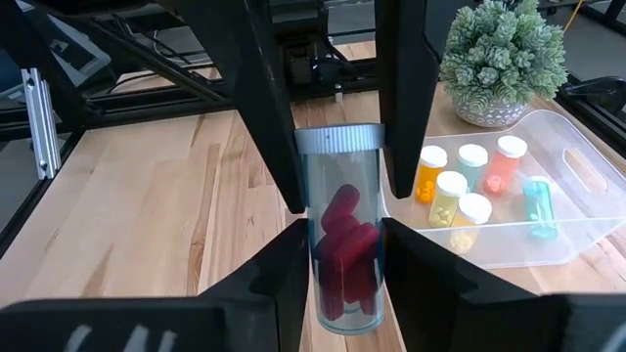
To line up the gripper with the green plant @ x=503, y=63, which way, left or right, should the gripper be moved in the camera's view?
Right.
In image pixels, stepping by dx = x of the pale blue-white ribbed cap @ x=342, y=138 minus x of the white round cap @ x=474, y=204 moves you which way, right or left?
Left.
If this scene were split into depth-ordered layers for compositing, would the layer for the green plant @ x=503, y=63 sit below the layer for the pale blue-white ribbed cap @ x=342, y=138?
Yes.
In 'from the camera, the pale blue-white ribbed cap @ x=342, y=138 is on the ___ of the white round cap @ x=474, y=204', which option is correct, right or left?
Left.
Relative to the pale blue-white ribbed cap @ x=342, y=138, does the green plant @ x=503, y=63 belong to the foreground or the background of the shot?
The background.
After a vertical flip of this frame, where would the green plant @ x=503, y=63 appear: left or right?
Right.
